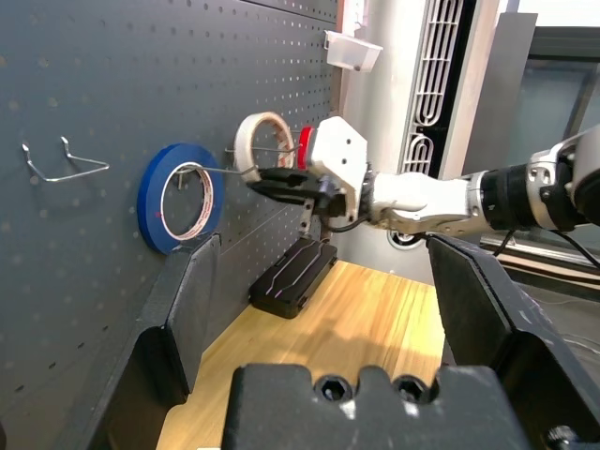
Query: Which object has the greater depth, the point at (88, 126) or the black case at (292, 274)?
Result: black case at (292, 274)
Query: Tell me how far into the scene the point at (357, 121) sits, measured from the camera. (Unit: m)
Result: 0.889
Query: the depth at the point at (292, 279) (m)?
Result: 0.599
Query: I'd like to know the distance between the black case at (292, 274) and the point at (292, 279). (Unit: m)
Result: 0.016
Query: Kindly provide the distance between the point at (127, 402) and the point at (357, 121). (Unit: m)
Result: 0.886
Query: Is the point at (141, 15) or the point at (127, 402) the nearer one?
Result: point at (127, 402)
